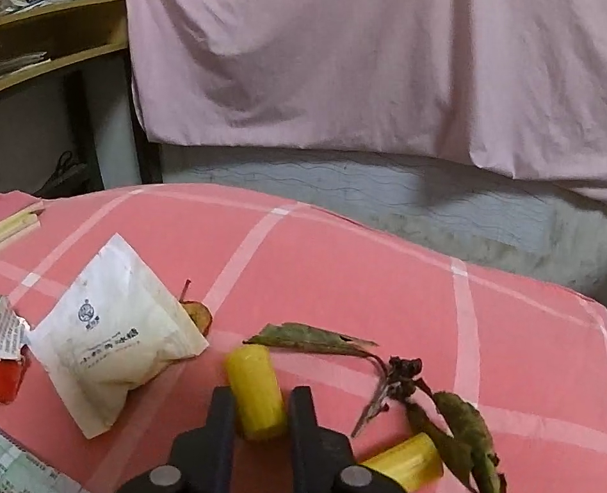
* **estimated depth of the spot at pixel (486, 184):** 0.840m
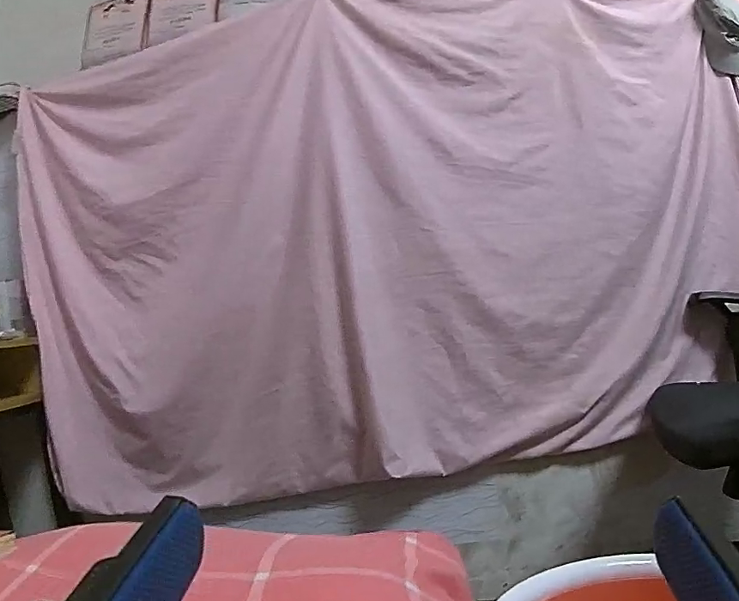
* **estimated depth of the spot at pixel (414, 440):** 1.060m
